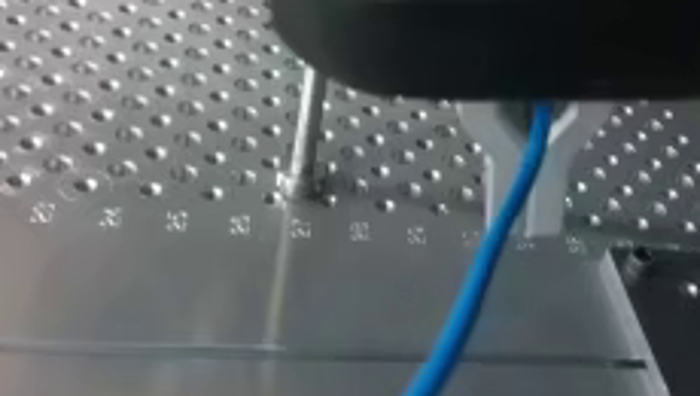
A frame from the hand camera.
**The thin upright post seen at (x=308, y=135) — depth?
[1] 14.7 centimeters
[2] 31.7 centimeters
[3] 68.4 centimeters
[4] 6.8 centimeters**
[2]

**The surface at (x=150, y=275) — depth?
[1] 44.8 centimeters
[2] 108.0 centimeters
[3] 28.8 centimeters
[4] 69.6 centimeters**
[3]

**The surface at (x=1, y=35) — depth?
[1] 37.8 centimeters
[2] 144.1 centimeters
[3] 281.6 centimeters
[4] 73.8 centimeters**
[1]

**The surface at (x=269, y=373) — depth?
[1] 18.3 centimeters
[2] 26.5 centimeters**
[2]

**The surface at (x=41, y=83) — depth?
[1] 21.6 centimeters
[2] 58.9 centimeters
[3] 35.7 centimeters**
[3]

